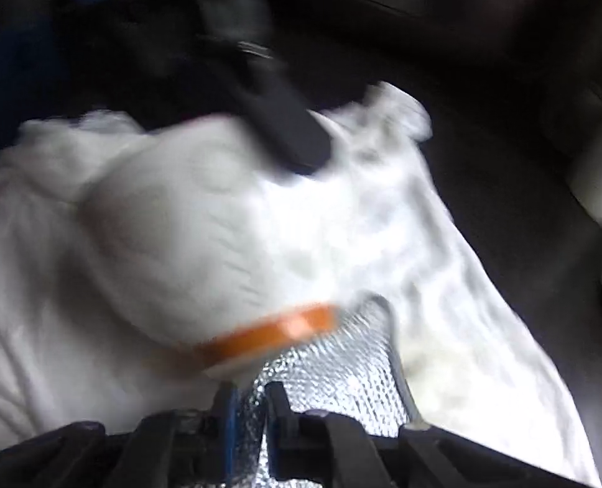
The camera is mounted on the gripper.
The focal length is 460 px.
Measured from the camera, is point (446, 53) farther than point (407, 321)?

Yes.

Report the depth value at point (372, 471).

70 millimeters.

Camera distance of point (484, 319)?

Depth: 256 millimeters.

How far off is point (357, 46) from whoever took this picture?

About 467 millimeters.

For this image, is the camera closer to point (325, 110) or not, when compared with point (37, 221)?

No.

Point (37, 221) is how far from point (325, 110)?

Somewhere around 230 millimeters.

